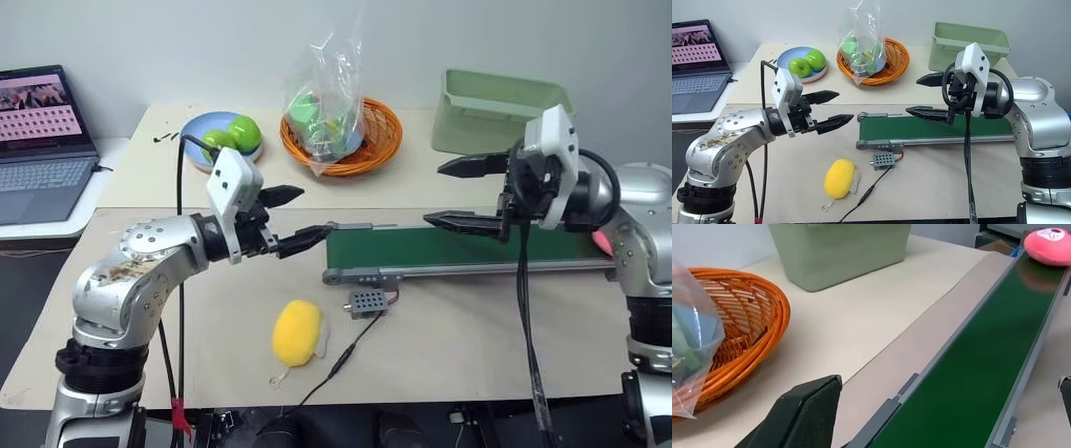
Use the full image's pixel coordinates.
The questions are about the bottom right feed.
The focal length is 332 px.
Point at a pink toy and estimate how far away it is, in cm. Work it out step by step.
Position in the image: (1055, 245)
Edges: (1050, 266), (1064, 230)
Apparent size = sqrt((1064 - 1050)^2 + (266 - 230)^2) = 39 px
Real size: about 6.3 cm
Depth = focal length * real size / apparent size = 332 * 6.3 / 39 = 53.6 cm
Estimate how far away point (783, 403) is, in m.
0.07
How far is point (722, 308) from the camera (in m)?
0.43
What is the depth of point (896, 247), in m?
0.64
